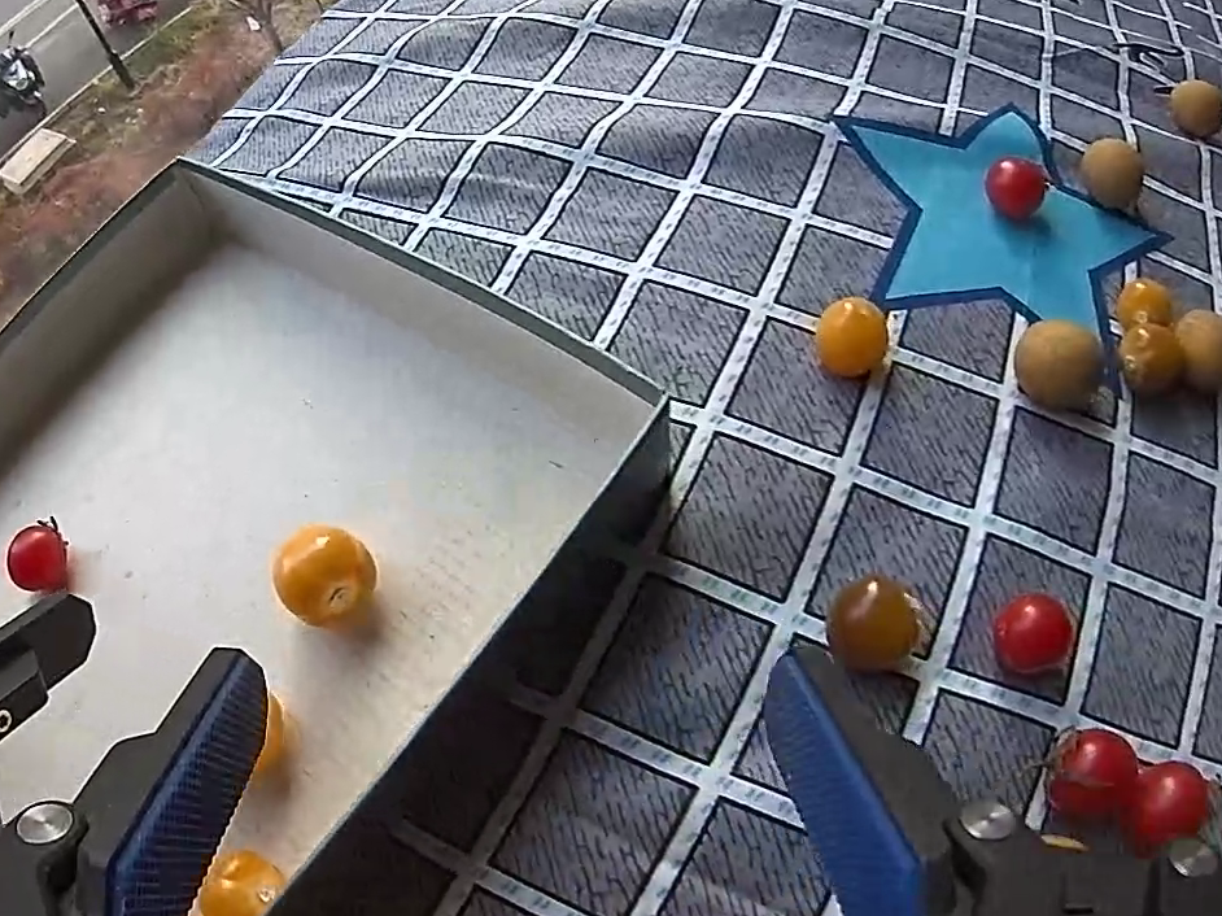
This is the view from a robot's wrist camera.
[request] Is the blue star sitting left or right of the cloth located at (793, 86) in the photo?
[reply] right
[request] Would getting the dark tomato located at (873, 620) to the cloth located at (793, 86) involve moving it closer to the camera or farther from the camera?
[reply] farther
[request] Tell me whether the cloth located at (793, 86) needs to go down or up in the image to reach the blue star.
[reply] down
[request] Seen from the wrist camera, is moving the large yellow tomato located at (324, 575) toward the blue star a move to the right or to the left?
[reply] right
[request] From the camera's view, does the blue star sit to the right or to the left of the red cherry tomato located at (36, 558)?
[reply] right
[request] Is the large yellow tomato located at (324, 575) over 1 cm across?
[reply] yes
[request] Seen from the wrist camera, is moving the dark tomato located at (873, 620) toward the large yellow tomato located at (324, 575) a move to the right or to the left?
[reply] left
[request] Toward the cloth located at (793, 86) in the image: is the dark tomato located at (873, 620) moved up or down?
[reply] up
